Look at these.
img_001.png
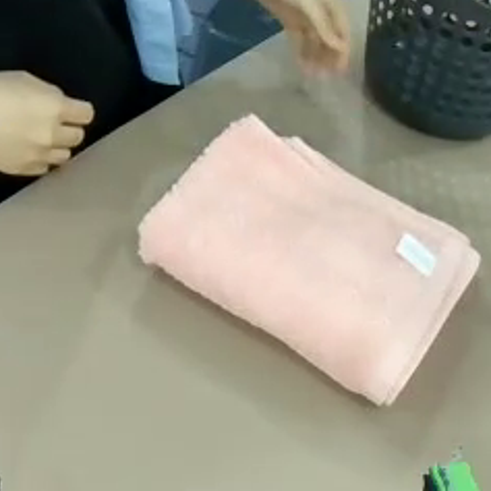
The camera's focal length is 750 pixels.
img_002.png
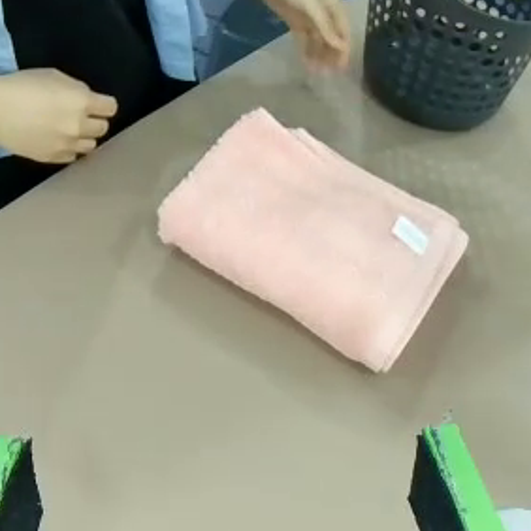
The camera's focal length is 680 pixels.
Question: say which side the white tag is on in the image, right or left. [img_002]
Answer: Right.

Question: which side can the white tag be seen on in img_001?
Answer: Right.

